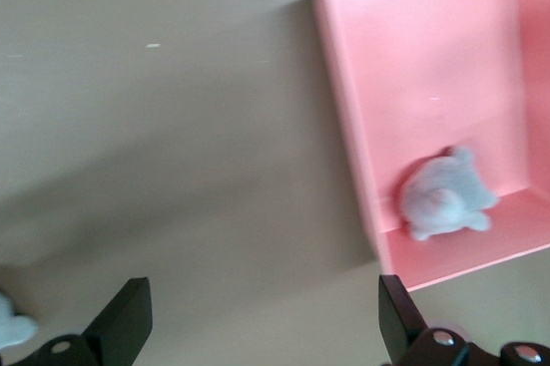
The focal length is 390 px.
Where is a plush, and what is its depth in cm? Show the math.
Pixel: (444, 197)
Opposite edges: (409, 222), (481, 181)
Size in the image = sqrt((481 - 409)^2 + (222 - 181)^2) = 83 px
Physical size: about 8.9 cm
Distance from the camera = focal length * physical size / size in the image = 390 * 8.9 / 83 = 41.8 cm
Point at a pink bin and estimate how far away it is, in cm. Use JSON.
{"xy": [464, 40], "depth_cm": 42.9}
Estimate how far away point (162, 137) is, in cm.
41.5
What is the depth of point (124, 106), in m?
0.400
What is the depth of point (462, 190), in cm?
40.6
